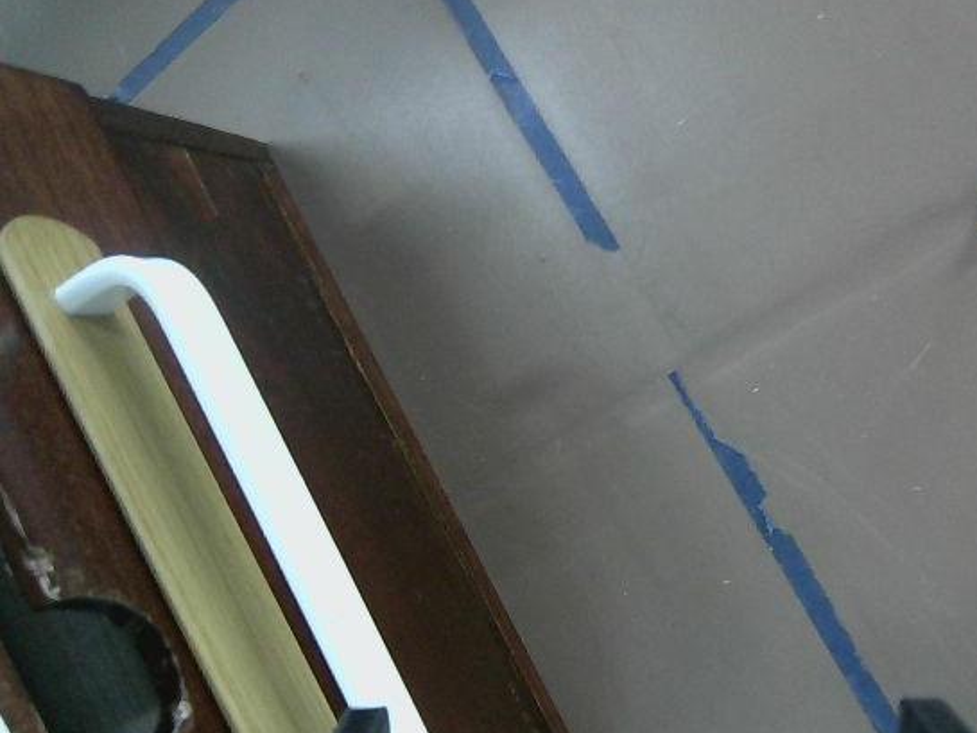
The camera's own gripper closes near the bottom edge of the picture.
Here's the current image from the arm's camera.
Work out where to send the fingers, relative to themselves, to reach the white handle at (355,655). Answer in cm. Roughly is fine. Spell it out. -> Six centimetres left / zero centimetres up / three centimetres forward
